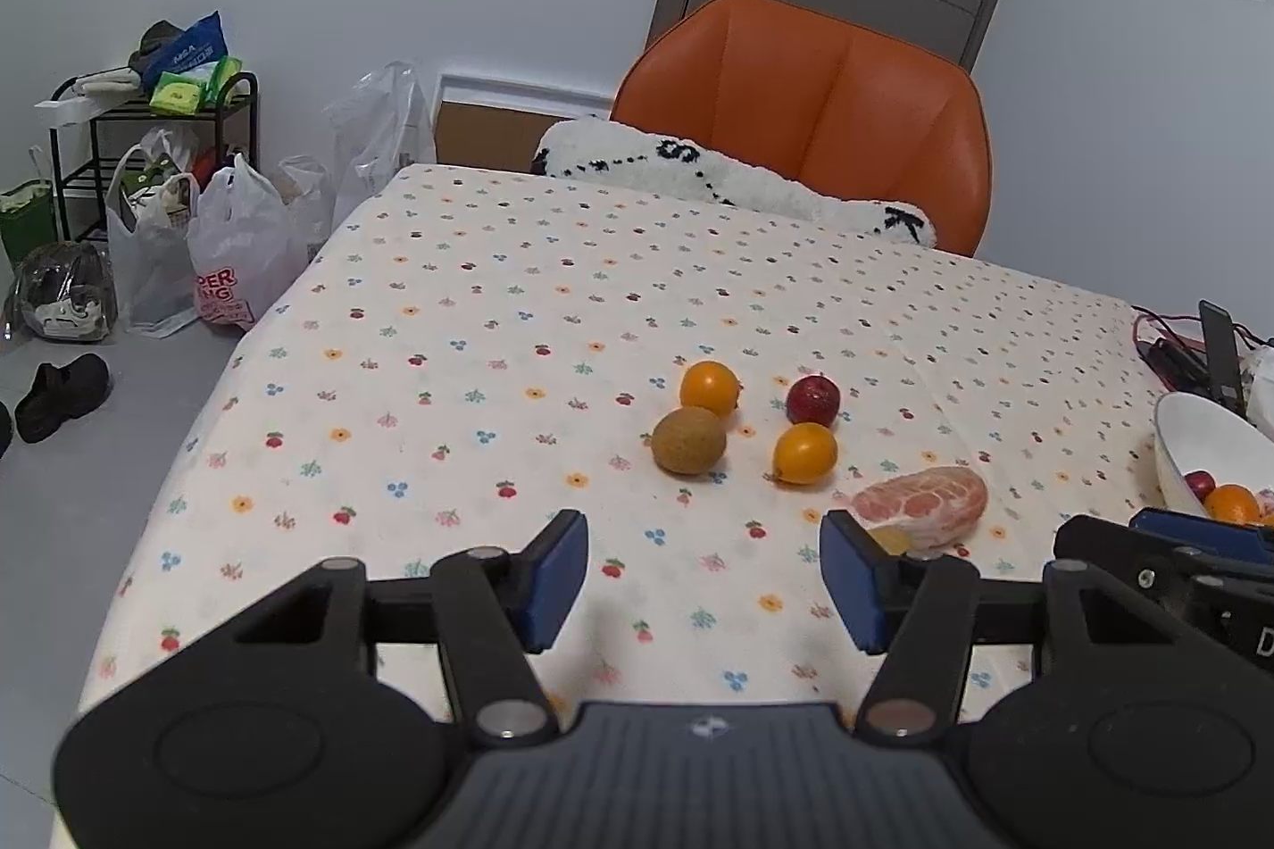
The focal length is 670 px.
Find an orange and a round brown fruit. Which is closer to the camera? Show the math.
Orange: at (711, 387), depth ≈ 26.8 cm
Round brown fruit: at (686, 440), depth ≈ 24.1 cm
Comparison: 24.1 < 26.8
Closer to the camera: round brown fruit
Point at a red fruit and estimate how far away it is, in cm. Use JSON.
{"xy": [811, 400], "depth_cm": 28.7}
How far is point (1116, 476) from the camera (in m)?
0.331
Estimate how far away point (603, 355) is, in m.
0.299
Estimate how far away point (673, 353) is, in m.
0.316
